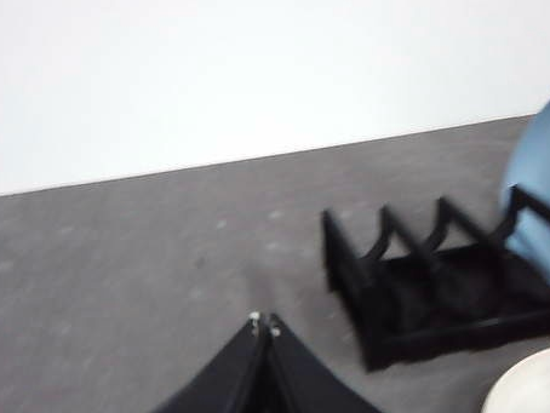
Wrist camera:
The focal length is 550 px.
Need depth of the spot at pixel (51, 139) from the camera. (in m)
Estimated at 0.763 m.

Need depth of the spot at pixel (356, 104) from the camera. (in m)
Estimated at 0.823 m.

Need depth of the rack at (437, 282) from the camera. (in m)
Estimated at 0.388 m.

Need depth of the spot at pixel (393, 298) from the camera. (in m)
Estimated at 0.442 m.

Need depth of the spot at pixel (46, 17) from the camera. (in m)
Estimated at 0.700 m.

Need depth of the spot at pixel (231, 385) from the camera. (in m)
Estimated at 0.093 m.

